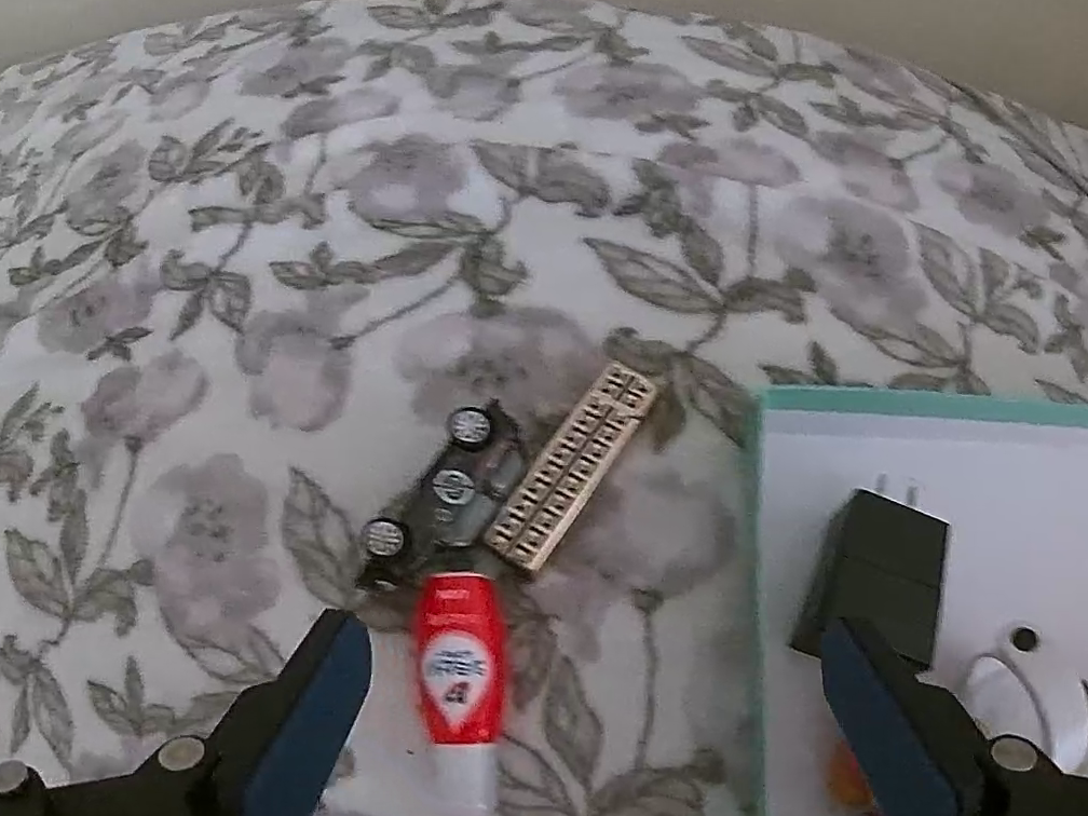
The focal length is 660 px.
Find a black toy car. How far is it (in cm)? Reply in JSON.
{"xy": [460, 492], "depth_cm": 19.8}
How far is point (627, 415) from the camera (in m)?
0.225
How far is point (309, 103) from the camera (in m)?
0.319
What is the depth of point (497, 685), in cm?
18.6
